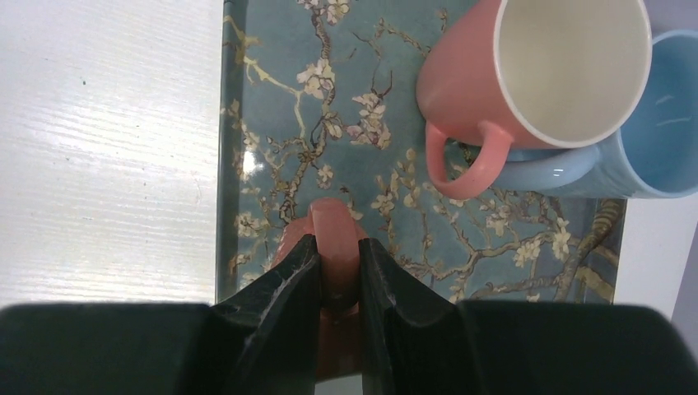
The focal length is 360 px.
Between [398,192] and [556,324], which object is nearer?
[556,324]

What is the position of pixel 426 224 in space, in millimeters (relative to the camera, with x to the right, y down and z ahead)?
(57, 20, 254)

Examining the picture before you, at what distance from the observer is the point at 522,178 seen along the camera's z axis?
0.197 m

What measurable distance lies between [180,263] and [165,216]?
0.032 m

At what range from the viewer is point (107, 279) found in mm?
215

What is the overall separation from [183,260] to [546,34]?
0.246 m

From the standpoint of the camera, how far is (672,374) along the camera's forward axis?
0.097ft

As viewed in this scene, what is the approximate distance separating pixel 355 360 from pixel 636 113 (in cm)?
24.5

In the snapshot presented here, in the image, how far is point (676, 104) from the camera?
21.1 centimetres

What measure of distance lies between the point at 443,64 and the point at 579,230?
200 mm

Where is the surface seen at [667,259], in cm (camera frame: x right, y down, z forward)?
(29.2, 5.8, 32.0)

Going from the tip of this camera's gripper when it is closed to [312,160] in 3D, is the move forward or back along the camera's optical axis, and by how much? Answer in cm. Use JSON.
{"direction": "forward", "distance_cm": 8.2}

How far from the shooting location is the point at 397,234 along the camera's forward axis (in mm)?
250

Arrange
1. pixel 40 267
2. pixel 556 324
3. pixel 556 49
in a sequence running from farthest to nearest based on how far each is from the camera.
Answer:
1. pixel 40 267
2. pixel 556 49
3. pixel 556 324

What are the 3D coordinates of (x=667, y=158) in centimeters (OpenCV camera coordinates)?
(20.1, -2.3, 22.0)

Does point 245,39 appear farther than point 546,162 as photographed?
Yes

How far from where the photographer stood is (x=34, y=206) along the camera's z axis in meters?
0.202

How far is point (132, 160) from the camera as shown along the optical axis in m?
0.210

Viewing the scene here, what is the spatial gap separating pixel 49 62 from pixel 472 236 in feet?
0.943

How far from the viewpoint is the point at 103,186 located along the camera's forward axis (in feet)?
0.684

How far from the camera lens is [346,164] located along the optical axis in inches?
9.29

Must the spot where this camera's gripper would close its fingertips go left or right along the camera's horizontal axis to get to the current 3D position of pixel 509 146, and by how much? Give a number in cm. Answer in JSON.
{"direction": "right", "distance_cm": 7.6}

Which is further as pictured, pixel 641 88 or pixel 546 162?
pixel 546 162

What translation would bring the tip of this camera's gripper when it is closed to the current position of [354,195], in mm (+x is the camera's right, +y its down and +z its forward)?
(8, -18, 90)

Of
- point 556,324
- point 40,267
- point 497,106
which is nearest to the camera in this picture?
point 556,324

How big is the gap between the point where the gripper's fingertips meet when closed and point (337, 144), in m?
0.099

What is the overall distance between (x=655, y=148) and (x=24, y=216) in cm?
38.7
